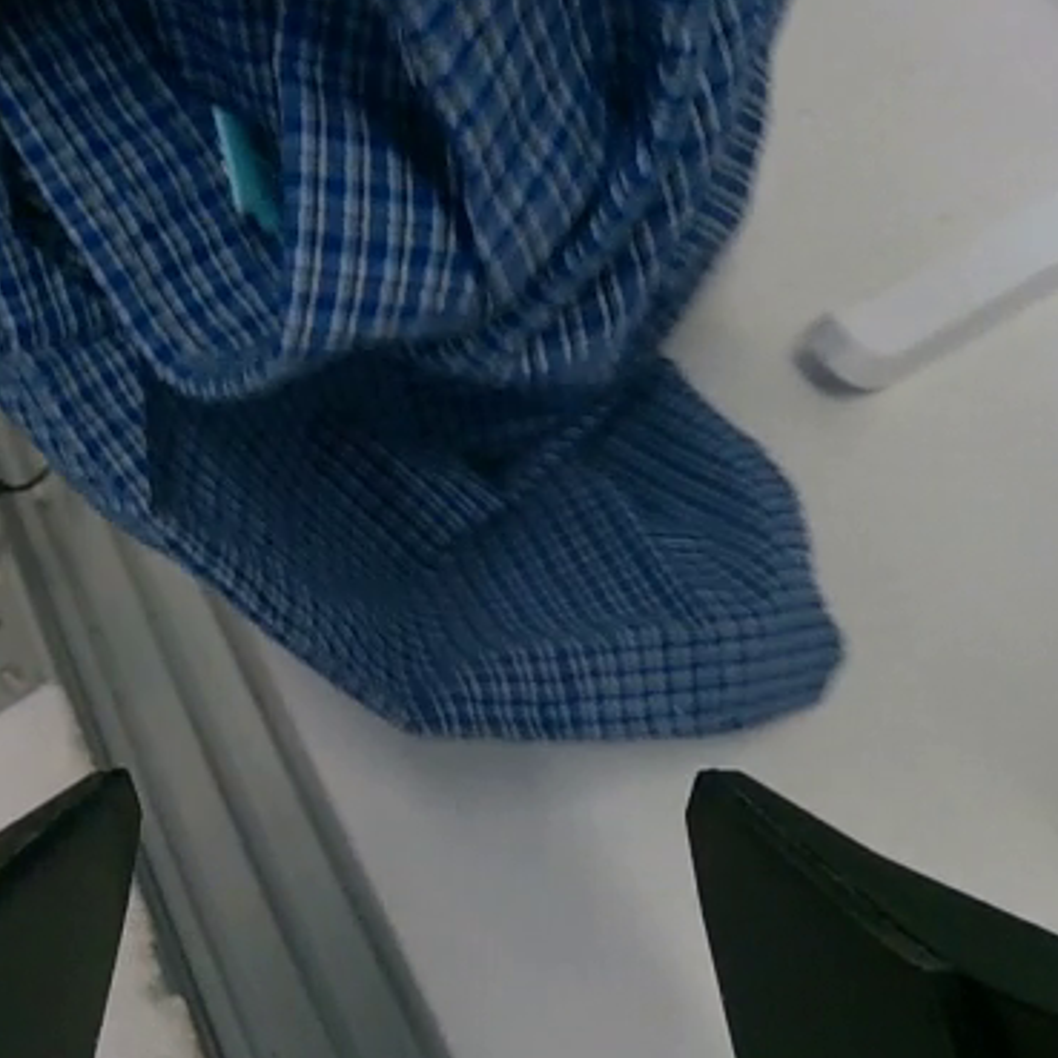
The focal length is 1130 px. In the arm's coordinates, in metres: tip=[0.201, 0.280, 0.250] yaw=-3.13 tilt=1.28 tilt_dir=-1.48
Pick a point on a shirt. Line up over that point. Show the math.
Shirt: pixel (411, 328)
Spot straight below the gripper: (611, 1003)
Error right in the picture ~ 0.000 m
Error up in the picture ~ 0.085 m
Picture right, in the arm's axes = (cos(yaw), sin(yaw)) = (cos(-3.13), sin(-3.13)) = (-1.000, -0.012)
Picture up, in the arm's axes = (-sin(yaw), cos(yaw)) = (0.012, -1.000)
Move = error right * picture right + error up * picture up = 0.000 * (-1.000, -0.012) + 0.085 * (0.012, -1.000) = (0.001, -0.085) m
New position = tip + move = (0.201, 0.280) + (0.001, -0.085) = (0.202, 0.195) m
Length of the move = sqrt(0.001**2 + (-0.085)**2) = 0.085 m
Lined up already (within 0.02 m)? 0.085 >= 0.02, so no
